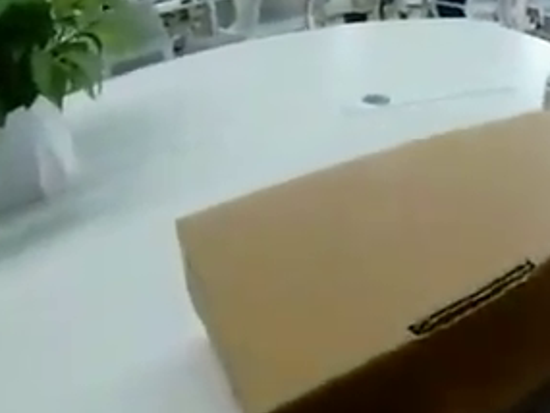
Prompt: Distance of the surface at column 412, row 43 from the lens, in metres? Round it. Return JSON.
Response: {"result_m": 0.82}

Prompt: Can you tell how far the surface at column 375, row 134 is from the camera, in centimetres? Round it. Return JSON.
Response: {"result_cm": 46}

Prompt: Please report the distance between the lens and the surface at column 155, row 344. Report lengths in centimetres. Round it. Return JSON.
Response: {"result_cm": 26}

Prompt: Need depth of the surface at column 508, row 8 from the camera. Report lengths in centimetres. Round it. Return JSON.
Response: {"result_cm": 262}

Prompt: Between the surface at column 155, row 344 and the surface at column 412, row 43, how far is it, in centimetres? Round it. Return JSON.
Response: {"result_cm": 81}

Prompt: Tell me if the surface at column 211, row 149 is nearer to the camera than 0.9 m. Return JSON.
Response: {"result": true}

